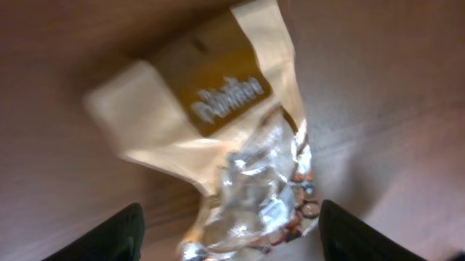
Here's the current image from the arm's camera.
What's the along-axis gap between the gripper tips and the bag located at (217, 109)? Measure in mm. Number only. 84
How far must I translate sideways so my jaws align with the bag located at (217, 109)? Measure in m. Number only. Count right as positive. -0.010
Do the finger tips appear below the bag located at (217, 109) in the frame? yes
